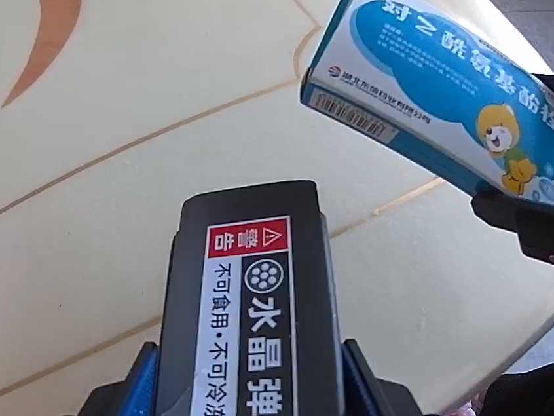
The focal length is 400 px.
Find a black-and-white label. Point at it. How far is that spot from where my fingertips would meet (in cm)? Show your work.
Where the fingertips would meet: pixel (252, 357), depth: about 13.1 cm
Black-and-white label: pixel (246, 314), depth: about 11.0 cm
Forward = object depth - fingertip depth = 11.0 - 13.1 = -2.1 cm
Right of the fingertips: about -0.1 cm
Down from the fingertips: about -1.8 cm
Distance = sqrt(forward^2 + right^2 + down^2) = sqrt((-2.1)^2 + (-0.1)^2 + (-1.8)^2) = 2.8 cm
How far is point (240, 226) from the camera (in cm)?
12.9
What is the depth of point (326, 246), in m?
0.119
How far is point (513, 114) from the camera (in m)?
0.121
